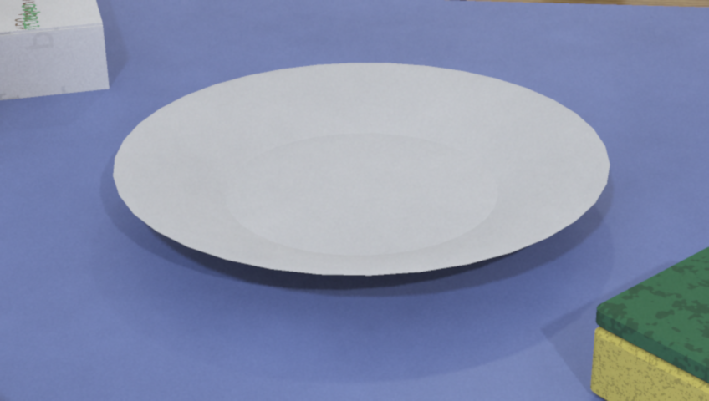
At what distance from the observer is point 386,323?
0.39m

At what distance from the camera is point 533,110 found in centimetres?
48.5

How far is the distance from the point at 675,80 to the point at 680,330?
0.24 metres

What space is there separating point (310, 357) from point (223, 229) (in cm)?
6.4

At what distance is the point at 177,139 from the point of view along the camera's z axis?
0.47 m

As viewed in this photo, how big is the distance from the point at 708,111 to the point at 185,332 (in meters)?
0.24

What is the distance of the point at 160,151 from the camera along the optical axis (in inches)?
18.18

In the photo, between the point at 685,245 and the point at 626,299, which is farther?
the point at 685,245

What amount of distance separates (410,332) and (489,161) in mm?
106

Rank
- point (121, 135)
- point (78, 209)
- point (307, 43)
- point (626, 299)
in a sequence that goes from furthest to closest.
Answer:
1. point (307, 43)
2. point (121, 135)
3. point (78, 209)
4. point (626, 299)

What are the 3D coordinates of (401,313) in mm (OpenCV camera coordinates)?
(14, 33, 394)

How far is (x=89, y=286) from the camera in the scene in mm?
409

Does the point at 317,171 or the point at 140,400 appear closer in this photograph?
the point at 140,400

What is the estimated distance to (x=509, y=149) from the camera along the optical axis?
0.47 meters

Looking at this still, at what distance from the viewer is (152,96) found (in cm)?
54.2

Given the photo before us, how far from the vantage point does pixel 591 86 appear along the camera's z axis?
546 mm

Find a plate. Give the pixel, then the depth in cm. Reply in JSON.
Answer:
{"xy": [361, 169], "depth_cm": 47.1}

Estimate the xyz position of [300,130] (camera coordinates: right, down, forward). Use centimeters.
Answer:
(-2.0, -2.5, 49.6)
